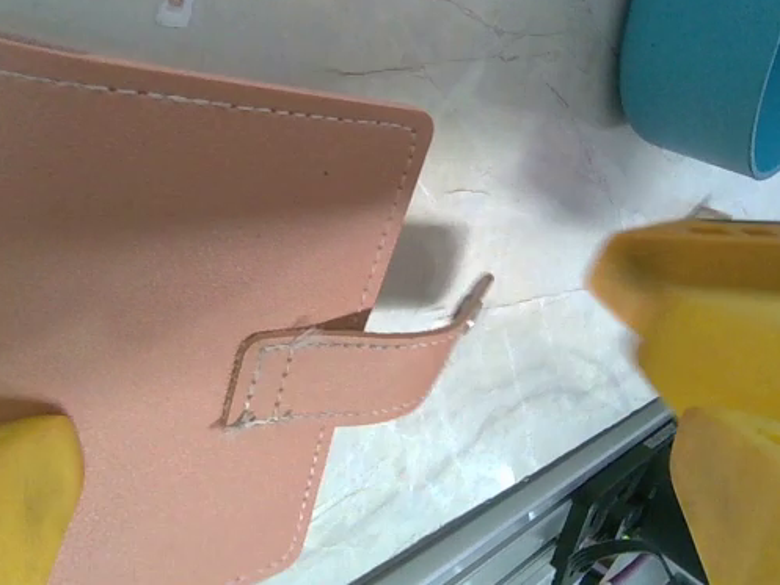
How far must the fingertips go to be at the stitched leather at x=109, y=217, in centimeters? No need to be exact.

around 5 cm

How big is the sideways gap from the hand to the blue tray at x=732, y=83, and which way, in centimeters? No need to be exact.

right: 9 cm

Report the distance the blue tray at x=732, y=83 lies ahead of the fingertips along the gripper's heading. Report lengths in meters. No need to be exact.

around 0.08 m

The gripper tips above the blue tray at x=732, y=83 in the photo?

no

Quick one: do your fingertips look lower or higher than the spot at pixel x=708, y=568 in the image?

higher

